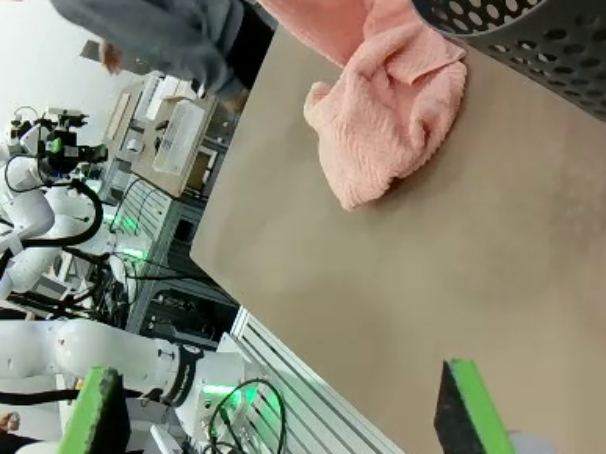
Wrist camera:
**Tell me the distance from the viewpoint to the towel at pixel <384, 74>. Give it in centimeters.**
68.7 centimeters

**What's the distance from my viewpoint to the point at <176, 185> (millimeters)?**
1969 millimeters

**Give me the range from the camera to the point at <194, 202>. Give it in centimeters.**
200.7 centimeters

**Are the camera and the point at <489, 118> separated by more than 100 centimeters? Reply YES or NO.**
NO

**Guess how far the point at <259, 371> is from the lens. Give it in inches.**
43.9 inches

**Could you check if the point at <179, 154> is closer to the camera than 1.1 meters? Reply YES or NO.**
NO

